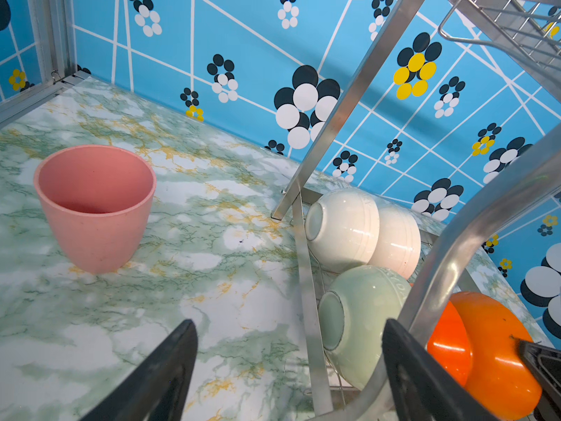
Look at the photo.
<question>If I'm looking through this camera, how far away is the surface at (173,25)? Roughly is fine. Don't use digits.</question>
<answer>Four hundred seventeen millimetres</answer>
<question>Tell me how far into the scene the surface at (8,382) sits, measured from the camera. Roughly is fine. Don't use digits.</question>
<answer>One hundred eighty-seven millimetres</answer>
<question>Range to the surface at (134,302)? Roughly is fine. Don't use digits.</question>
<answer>Two hundred fifty-one millimetres</answer>
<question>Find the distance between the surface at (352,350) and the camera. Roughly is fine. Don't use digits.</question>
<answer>Two hundred eighteen millimetres</answer>
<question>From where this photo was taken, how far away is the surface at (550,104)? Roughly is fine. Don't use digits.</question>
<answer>Five hundred sixty-seven millimetres</answer>
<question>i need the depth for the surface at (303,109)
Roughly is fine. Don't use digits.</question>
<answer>Five hundred forty-one millimetres</answer>
